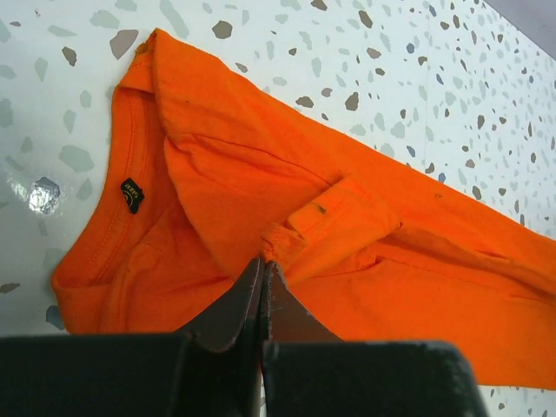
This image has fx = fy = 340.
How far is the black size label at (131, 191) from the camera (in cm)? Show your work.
True size ≈ 1.9 cm
Opposite edges: (126, 179), (138, 207)
Apparent size = √((138 − 126)² + (207 − 179)²) = 30 px
Depth = focal length × true size / apparent size = 340 × 1.9 / 30 = 21.5 cm
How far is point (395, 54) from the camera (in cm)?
38.0
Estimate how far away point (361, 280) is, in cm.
30.6
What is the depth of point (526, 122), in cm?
51.7
